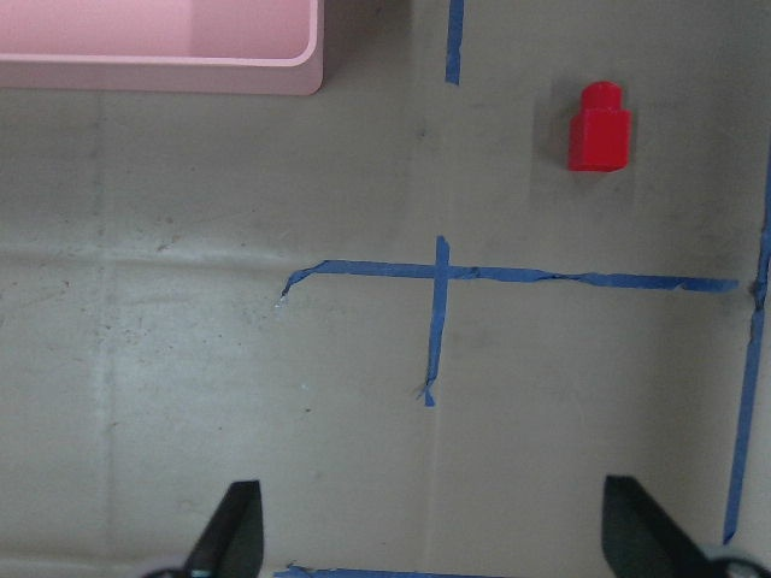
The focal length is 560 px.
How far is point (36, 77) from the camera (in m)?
0.350
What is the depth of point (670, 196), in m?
0.409
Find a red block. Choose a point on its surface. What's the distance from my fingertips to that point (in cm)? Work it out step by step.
Where the fingertips would meet: pixel (430, 494), depth ≈ 16.0 cm
Red block: pixel (599, 128), depth ≈ 37.2 cm
Forward = object depth − fingertip depth = 37.2 − 16.0 = 21.2 cm
Right of the fingertips ≈ 12.7 cm
Down from the fingertips ≈ -16.5 cm
Total distance = √(forward² + right² + down²) = √(21.2² + 12.7² + (-16.5)²) = 29.7 cm
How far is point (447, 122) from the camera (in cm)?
40.3
